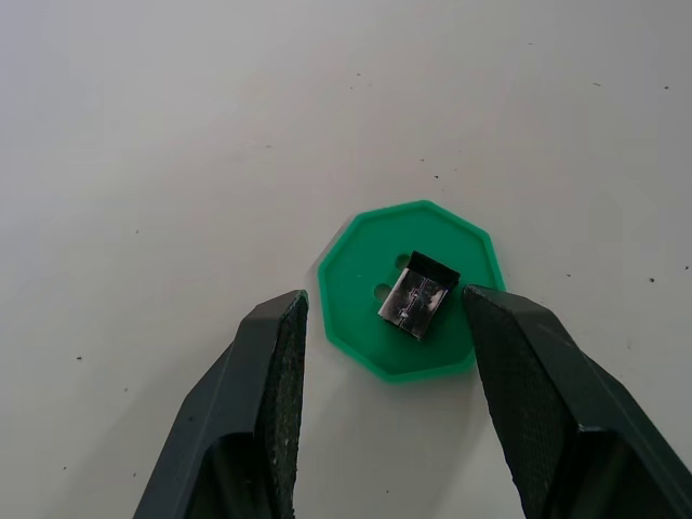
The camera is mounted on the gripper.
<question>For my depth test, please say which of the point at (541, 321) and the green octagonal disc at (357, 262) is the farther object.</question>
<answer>The green octagonal disc at (357, 262).</answer>
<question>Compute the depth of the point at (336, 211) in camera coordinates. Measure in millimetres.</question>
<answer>122mm.</answer>
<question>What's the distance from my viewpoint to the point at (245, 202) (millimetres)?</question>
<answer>129mm.</answer>
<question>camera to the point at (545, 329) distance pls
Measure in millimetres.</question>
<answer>71mm.</answer>
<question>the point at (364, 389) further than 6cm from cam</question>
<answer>Yes.</answer>
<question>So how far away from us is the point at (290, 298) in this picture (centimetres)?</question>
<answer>8.6cm.</answer>
